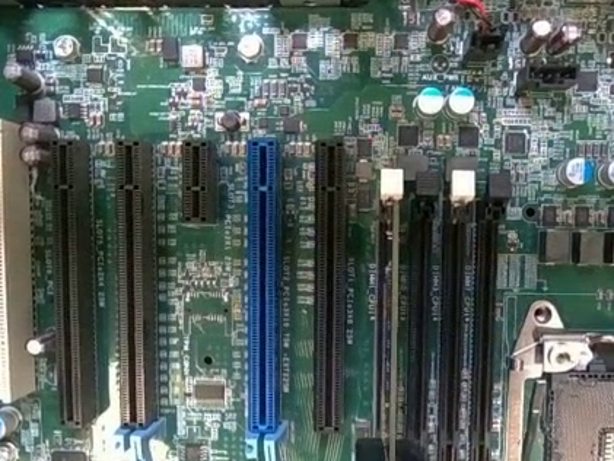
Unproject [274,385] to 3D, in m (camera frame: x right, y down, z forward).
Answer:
(-0.010, 0.048, 0.176)

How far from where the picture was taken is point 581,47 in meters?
0.18

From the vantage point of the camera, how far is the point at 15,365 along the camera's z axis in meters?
0.18

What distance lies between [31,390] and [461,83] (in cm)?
16.8

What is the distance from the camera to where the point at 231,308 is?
18.7cm

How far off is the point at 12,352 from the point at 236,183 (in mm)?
86

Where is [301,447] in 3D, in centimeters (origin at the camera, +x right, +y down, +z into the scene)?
(-0.2, 7.1, 18.4)

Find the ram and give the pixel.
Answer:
(395,361)

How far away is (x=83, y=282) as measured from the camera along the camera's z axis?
7.31 inches

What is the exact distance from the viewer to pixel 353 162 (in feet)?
0.60

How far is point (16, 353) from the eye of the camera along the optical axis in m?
0.18

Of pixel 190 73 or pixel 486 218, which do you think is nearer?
pixel 486 218

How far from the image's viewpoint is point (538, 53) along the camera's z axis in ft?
0.58

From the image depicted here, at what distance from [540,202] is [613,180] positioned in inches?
0.86

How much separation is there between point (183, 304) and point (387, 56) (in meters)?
0.10

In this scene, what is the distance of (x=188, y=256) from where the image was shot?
0.617ft
